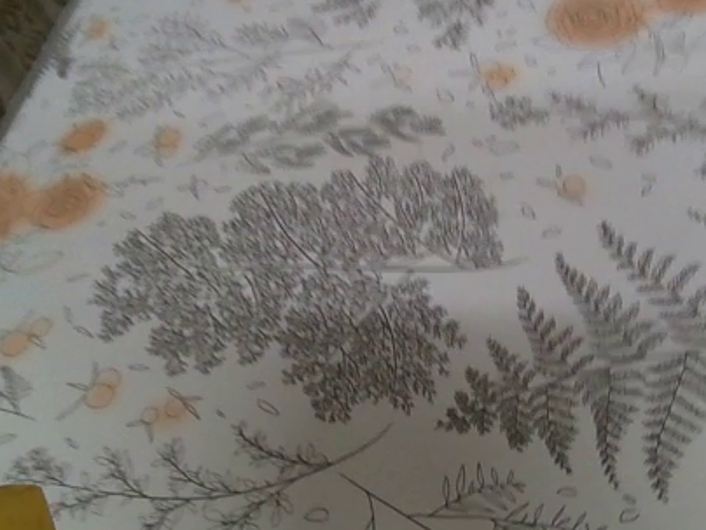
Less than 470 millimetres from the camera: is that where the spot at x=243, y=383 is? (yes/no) yes
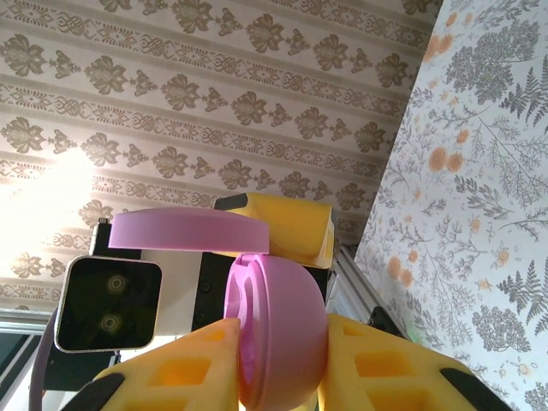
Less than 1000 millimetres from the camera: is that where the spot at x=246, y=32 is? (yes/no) yes
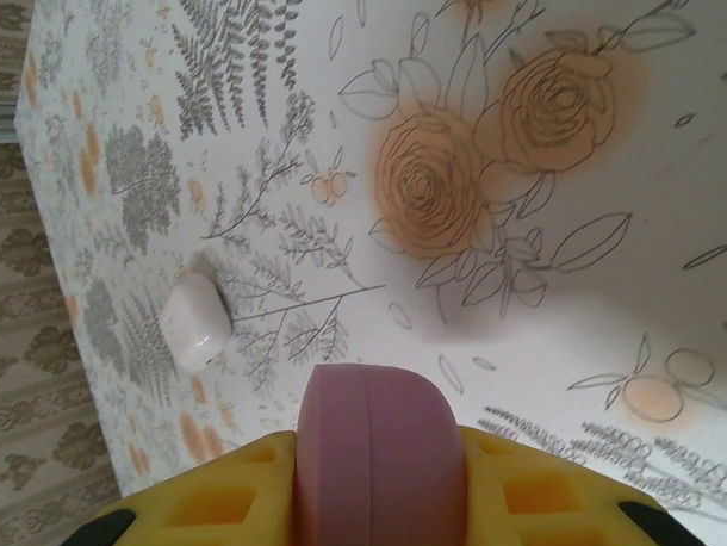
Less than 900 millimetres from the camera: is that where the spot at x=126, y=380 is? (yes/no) yes
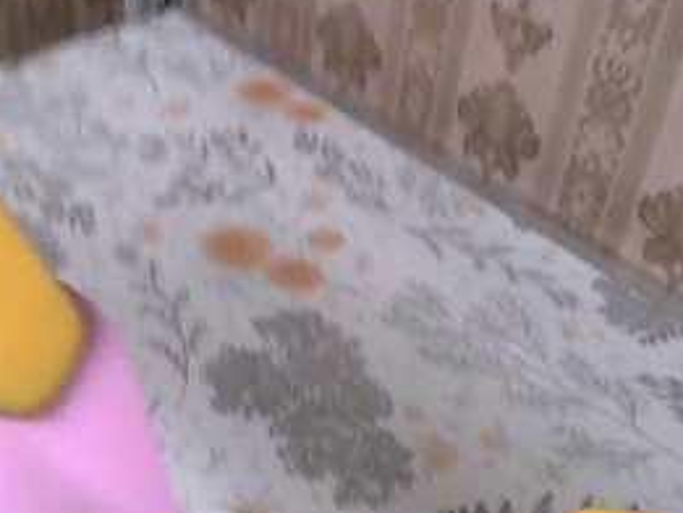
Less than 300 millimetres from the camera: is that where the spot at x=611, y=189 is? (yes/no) no
